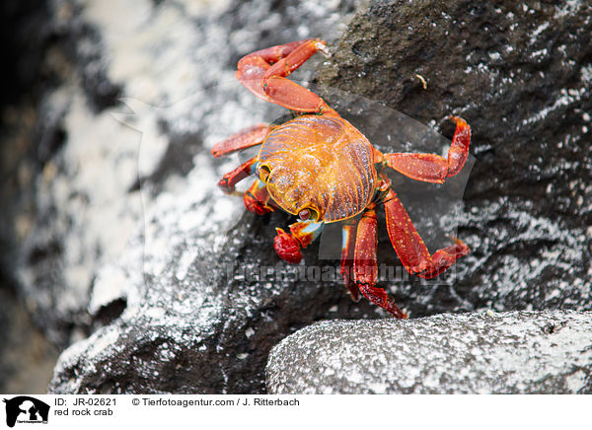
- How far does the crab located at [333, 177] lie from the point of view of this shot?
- 15 inches
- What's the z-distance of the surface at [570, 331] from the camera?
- 15 inches
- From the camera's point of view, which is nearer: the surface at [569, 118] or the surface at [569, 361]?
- the surface at [569, 361]
